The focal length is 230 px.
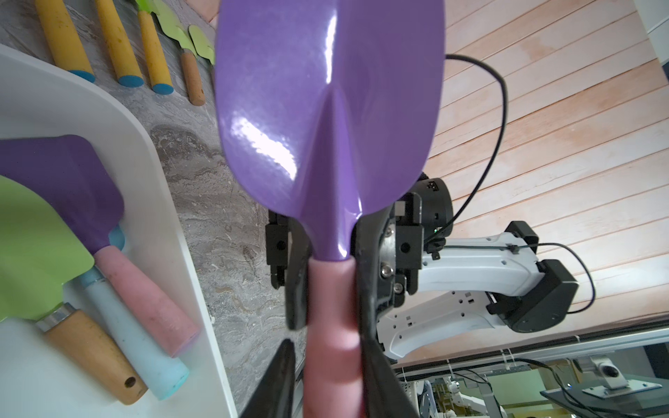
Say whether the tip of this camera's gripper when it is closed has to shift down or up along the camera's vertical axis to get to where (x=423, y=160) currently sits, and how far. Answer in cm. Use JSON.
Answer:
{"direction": "up", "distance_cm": 6.7}

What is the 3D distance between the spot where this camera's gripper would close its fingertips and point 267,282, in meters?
0.338

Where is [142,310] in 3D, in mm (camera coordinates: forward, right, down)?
(181, -144, 70)

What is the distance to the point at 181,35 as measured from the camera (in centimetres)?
38.7

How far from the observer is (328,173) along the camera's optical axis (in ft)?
0.245

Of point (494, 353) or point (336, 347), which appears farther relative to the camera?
point (494, 353)

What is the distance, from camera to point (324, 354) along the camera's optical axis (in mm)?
74

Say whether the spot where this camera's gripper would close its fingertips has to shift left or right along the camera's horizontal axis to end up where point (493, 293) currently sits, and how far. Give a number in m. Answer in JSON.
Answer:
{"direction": "right", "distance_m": 0.229}

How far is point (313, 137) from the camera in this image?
2.93 inches

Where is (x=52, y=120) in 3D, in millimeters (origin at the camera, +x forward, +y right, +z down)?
(189, -223, -71)

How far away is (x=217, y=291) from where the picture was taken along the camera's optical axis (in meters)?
0.311

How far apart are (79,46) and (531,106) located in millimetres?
873

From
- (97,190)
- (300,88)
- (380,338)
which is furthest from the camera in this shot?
(380,338)

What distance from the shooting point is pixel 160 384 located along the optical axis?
0.178 meters

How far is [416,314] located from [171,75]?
1.769 ft

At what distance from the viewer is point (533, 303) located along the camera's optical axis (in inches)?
10.99

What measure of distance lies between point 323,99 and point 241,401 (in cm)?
34.9

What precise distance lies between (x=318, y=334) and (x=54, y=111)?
26.3 cm

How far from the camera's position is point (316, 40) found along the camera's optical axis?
0.066m

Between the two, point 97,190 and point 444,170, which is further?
point 444,170

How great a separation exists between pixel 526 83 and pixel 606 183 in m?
0.303

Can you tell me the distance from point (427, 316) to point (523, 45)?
0.707m

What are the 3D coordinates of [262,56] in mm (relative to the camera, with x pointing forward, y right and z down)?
(62, -18, -39)

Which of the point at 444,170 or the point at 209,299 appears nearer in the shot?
the point at 209,299

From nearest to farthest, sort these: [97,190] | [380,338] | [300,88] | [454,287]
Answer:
[300,88] < [97,190] < [454,287] < [380,338]

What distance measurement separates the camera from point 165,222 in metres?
0.208

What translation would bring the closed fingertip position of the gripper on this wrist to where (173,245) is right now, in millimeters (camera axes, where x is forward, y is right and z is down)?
(111, -137, -24)
